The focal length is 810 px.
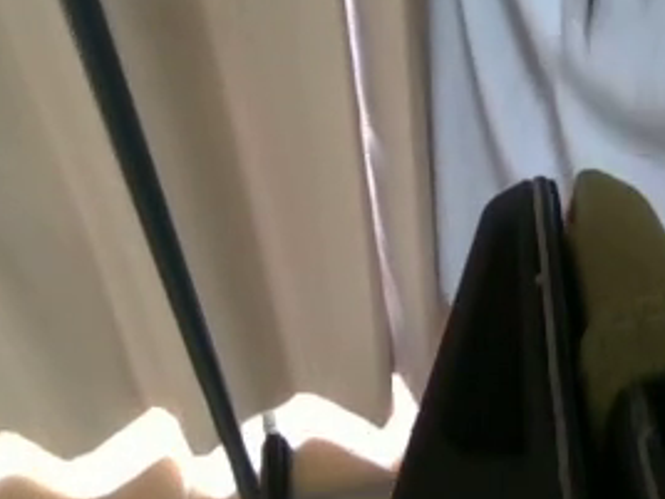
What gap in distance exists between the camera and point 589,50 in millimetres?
568

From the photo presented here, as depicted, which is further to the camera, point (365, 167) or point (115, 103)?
point (365, 167)

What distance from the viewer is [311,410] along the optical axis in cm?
113.4

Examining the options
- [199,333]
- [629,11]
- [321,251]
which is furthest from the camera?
[321,251]

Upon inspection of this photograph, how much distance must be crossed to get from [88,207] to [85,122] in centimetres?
13.9

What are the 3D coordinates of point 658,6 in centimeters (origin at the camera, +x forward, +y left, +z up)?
(50.0, -21.3, 16.1)

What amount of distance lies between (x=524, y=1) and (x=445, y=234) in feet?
1.053

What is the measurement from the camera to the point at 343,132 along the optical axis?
79.0 centimetres

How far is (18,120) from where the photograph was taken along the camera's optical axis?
81.8cm

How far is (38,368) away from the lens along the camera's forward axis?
100.6 cm

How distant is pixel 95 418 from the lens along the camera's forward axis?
109.3 centimetres

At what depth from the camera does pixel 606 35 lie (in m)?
0.550

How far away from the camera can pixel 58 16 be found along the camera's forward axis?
699 millimetres

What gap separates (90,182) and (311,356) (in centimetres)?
36.0

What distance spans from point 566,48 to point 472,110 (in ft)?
0.495

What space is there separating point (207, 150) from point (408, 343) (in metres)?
0.329

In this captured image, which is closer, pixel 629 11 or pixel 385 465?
pixel 629 11

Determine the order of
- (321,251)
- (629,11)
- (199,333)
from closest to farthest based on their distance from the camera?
(629,11) → (199,333) → (321,251)

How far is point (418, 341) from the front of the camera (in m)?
0.974

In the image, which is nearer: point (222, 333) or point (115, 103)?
point (115, 103)

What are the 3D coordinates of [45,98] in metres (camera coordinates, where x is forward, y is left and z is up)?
(0.804, 0.254, 0.139)

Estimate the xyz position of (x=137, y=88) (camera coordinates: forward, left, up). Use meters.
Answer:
(0.777, 0.169, 0.146)

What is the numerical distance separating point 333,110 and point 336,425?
20.07 inches
